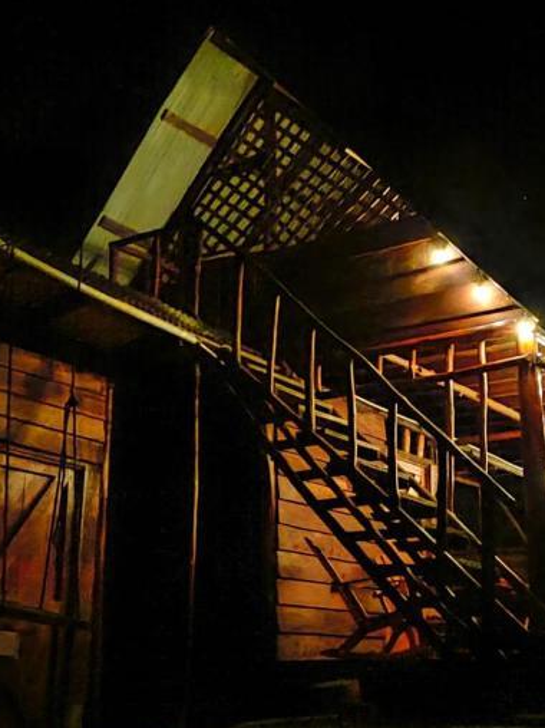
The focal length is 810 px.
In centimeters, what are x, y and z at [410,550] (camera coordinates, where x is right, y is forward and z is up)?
(134, 769, -180)

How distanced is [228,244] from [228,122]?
6.87 ft

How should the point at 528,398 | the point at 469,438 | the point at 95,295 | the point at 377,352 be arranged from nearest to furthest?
1. the point at 95,295
2. the point at 528,398
3. the point at 377,352
4. the point at 469,438

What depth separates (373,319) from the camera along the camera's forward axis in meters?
9.68

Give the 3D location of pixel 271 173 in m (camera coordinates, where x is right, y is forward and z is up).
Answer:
(0.00, 10.41, 2.43)

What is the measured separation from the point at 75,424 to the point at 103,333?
93 centimetres

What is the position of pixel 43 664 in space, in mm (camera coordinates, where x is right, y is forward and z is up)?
(-2050, 7192, -2688)

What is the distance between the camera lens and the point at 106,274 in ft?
32.4

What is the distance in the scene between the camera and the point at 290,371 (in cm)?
988

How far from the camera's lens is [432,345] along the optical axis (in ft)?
32.9

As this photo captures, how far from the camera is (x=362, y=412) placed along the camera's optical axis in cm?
1103

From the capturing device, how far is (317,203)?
1031 cm

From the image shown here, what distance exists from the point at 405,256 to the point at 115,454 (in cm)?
401

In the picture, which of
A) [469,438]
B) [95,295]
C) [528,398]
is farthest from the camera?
[469,438]

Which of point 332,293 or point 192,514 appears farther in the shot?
point 332,293

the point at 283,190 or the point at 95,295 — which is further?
the point at 283,190

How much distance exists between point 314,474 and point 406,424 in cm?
410

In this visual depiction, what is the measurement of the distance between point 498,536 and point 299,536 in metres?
4.24

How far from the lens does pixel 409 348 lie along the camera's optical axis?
397 inches

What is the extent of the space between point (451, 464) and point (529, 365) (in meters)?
2.52

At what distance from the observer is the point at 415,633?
1020 centimetres

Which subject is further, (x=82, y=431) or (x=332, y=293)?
(x=332, y=293)

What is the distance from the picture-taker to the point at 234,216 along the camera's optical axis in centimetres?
1076
